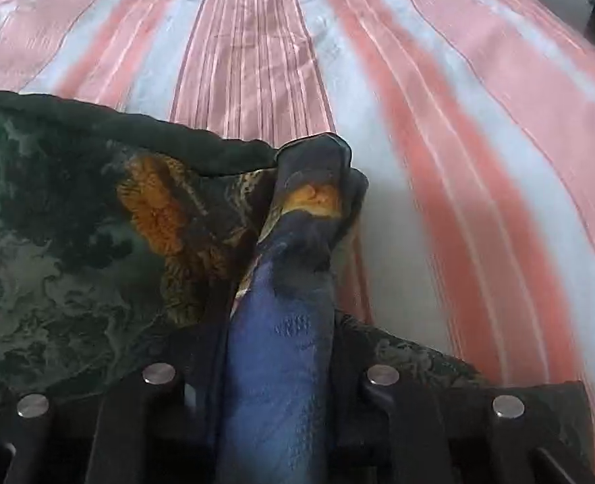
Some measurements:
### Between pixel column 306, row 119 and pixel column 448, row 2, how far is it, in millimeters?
230

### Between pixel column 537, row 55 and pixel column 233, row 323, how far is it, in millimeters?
286

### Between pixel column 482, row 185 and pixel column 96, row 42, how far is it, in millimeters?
261

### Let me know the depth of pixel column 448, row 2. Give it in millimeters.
310

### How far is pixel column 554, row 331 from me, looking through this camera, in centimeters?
12.6

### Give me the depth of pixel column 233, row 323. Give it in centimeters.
9.1

